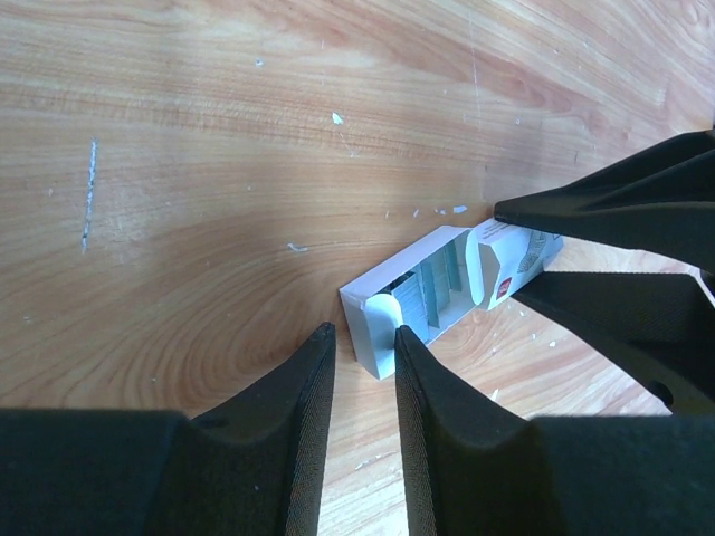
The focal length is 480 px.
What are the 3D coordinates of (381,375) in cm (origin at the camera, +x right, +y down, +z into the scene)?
(0.8, 3.5, 15.6)

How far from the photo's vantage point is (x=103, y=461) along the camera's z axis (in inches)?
1.28

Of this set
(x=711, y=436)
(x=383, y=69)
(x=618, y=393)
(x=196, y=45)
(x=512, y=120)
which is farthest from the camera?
(x=618, y=393)

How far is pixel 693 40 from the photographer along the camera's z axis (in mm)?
365

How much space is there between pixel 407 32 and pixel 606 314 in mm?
122

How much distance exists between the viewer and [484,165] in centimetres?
19.8

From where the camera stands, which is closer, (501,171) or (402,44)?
(402,44)

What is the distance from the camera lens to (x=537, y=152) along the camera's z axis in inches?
8.90

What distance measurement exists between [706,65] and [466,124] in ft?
1.14

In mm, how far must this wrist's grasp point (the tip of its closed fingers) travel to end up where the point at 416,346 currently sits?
32

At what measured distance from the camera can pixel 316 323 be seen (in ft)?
0.49

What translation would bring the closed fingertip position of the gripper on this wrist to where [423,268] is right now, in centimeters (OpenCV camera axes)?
(2.1, -2.0, 1.2)

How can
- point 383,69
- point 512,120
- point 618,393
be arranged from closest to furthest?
point 383,69
point 512,120
point 618,393

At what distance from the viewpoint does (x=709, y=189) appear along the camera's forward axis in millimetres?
156

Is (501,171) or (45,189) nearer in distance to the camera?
(45,189)

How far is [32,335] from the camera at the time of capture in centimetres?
9.8

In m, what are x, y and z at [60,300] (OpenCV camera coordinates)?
(-0.062, 0.007, 0.101)

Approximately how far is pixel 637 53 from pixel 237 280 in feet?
0.97

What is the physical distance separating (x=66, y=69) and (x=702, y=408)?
0.603ft

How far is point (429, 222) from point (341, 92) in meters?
0.06

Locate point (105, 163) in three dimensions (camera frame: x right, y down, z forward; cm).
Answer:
(-5.3, -2.2, 10.3)

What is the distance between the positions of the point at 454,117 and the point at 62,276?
139mm

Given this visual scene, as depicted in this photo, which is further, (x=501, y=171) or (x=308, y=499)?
(x=501, y=171)

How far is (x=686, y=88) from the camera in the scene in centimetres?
37.2

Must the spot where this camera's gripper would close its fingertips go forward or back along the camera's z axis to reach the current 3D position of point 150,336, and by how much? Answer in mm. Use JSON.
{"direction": "back", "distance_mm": 34}

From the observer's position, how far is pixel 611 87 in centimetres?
27.4

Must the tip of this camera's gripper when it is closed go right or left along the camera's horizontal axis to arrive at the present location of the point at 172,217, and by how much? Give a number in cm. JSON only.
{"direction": "left", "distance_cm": 4.5}
